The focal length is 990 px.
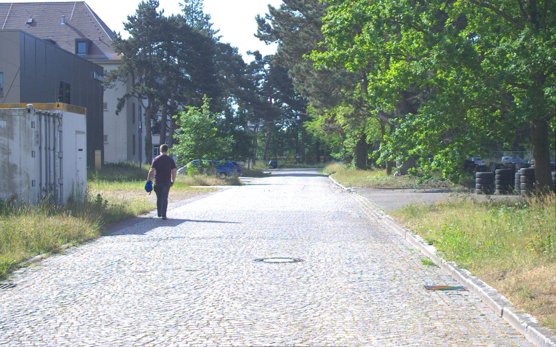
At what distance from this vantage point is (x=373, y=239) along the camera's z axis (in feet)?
62.3

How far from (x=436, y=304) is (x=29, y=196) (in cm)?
1323

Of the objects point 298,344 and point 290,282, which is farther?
point 290,282

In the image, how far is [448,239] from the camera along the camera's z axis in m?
15.9

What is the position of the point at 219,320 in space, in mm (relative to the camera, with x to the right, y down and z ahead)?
(-541, 1419, 9403)

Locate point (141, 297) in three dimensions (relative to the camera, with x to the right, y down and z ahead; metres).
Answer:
(-1.51, 1.42, 11.07)

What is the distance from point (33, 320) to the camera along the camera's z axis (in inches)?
372

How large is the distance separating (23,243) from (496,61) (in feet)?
39.0

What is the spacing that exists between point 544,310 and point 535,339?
2.64ft

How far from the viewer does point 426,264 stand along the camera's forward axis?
47.8 ft

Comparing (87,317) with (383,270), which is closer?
(87,317)

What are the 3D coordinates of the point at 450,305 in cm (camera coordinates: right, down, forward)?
(185, 143, 1056)

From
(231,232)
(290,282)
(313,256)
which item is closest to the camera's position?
(290,282)

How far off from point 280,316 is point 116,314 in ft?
5.38

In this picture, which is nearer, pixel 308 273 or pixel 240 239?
pixel 308 273

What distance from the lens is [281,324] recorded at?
30.3ft

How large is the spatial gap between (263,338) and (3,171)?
14511 millimetres

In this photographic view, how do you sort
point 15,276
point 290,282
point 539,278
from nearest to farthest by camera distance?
point 539,278, point 290,282, point 15,276

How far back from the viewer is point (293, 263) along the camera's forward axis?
47.7ft

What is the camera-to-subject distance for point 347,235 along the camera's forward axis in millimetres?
19611

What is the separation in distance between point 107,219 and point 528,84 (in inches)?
417

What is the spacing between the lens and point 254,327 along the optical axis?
905 centimetres

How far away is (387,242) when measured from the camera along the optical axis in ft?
60.5
